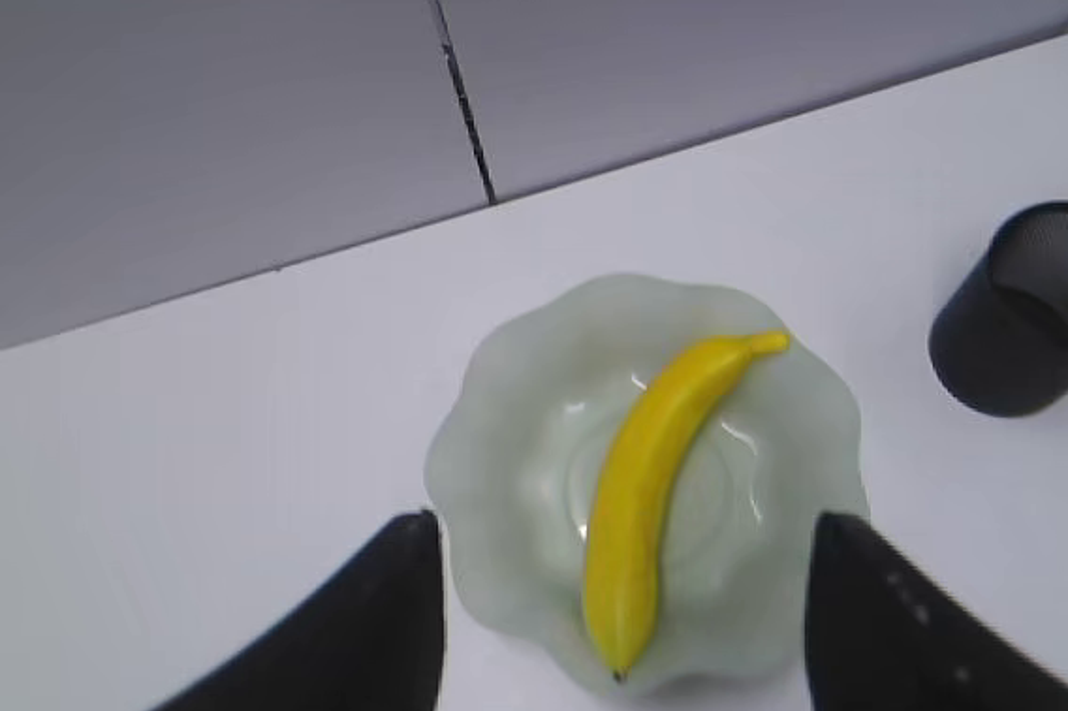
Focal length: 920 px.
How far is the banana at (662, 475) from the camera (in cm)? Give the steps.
Physical span ≈ 16.4 cm
Endpoints: (589, 631), (728, 335)
Span in the image = sqrt((728 - 589)^2 + (631 - 335)^2) = 327 px
Depth = focal length * physical span / span in the image = 920 * 16.4 / 327 = 46.1 cm
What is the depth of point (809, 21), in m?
0.53
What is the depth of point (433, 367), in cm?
54.0
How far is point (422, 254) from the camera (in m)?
0.57
